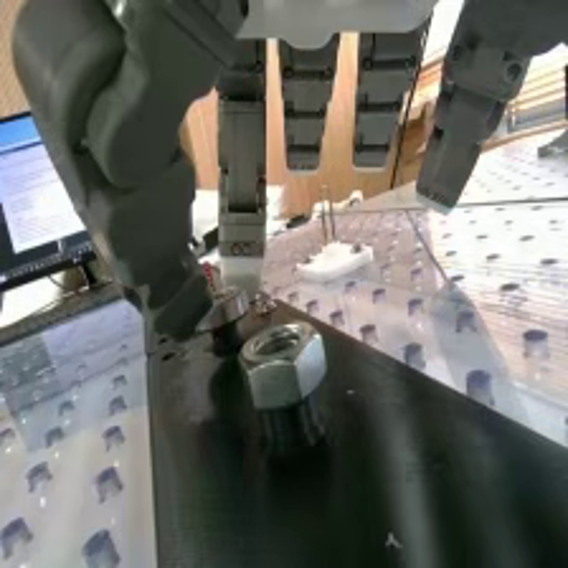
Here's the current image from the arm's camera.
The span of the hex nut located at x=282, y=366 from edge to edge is two centimetres.
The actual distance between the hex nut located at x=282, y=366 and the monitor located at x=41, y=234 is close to one hundred five centimetres.
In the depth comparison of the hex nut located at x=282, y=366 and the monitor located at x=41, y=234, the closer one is the hex nut.
